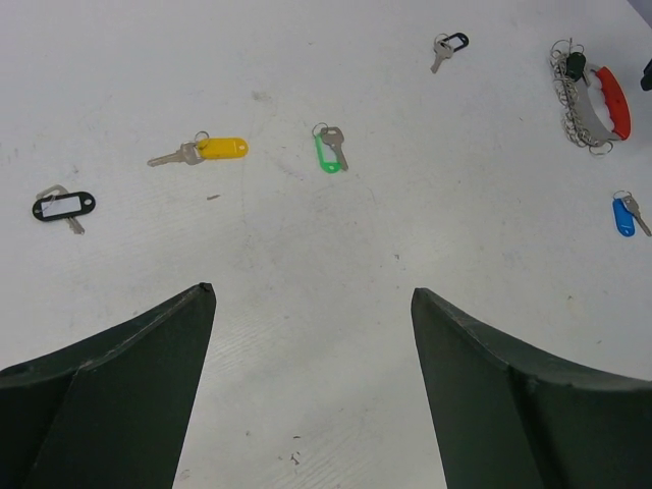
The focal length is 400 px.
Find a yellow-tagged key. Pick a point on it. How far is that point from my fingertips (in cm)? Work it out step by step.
Where the fingertips would meet: at (310, 295), depth ≈ 14.9 cm
Yellow-tagged key: at (211, 148), depth ≈ 39.4 cm
Ahead = object depth - fingertip depth = 39.4 - 14.9 = 24.5 cm
Right of the fingertips ≈ -10.6 cm
Down from the fingertips ≈ -11.6 cm
Total distance = sqrt(ahead^2 + right^2 + down^2) = sqrt(24.5^2 + (-10.6)^2 + (-11.6)^2) = 29.1 cm
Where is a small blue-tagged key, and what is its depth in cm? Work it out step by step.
Position in the image: (623, 216)
Opposite edges: (620, 198), (627, 237)
Span in the image = sqrt((627 - 620)^2 + (237 - 198)^2) = 40 px
Actual span ≈ 4.7 cm
Depth = focal length * actual span / span in the image = 400 * 4.7 / 40 = 47.0 cm
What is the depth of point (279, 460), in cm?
31.1
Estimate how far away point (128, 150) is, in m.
0.378
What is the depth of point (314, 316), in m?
0.356
